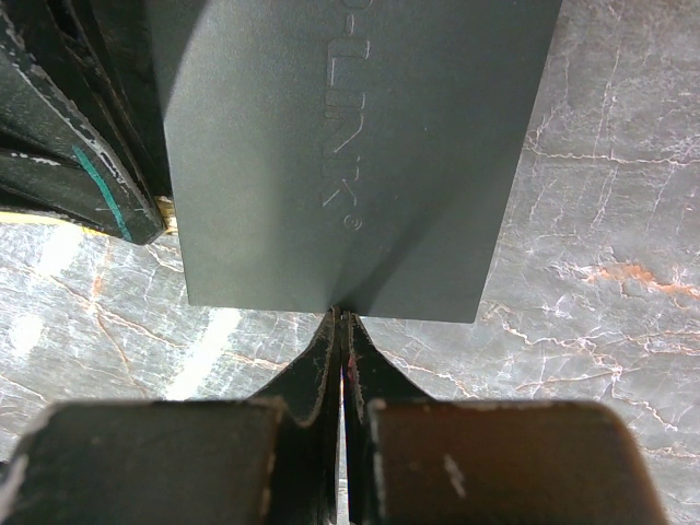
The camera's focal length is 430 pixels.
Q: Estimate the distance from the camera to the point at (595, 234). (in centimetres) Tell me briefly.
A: Roughly 15.9 centimetres.
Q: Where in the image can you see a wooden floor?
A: I'd need a view that shows the wooden floor, and this one doesn't.
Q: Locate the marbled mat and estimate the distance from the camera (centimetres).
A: (591, 328), 18.2 centimetres
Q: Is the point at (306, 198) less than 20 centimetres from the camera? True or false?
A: True.
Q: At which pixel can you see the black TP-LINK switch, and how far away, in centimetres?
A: (350, 153), 11.9 centimetres
